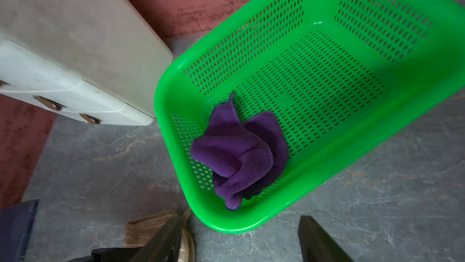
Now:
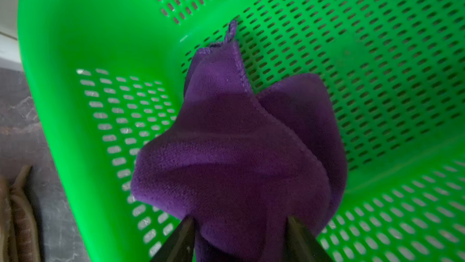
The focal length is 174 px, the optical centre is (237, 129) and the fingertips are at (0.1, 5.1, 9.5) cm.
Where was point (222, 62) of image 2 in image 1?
[226, 109]
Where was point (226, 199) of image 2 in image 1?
[225, 157]
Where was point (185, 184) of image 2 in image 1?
[210, 152]
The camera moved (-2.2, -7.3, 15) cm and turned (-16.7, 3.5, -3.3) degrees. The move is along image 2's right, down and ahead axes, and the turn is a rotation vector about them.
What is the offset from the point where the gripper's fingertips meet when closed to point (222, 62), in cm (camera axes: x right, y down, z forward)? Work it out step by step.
In image 1: (226, 109)
Lens distortion: small
Corrected for the turn = (226, 109) rotated by (16.7, -3.5, 3.3) degrees = (217, 53)
Disparity in y = 53 - 62 = -9 px, too small to triangulate
Depth by eye ≈ 13.3 cm
Right of the camera ≈ -1.2 cm
Down from the camera ≈ -4.8 cm
Offset = (right, down, depth) - fingertips = (-1.2, -4.8, 13.3) - (0.1, 5.1, 9.5) = (-1.3, -9.9, 3.8) cm
Would closing now pinch that exact spot? no
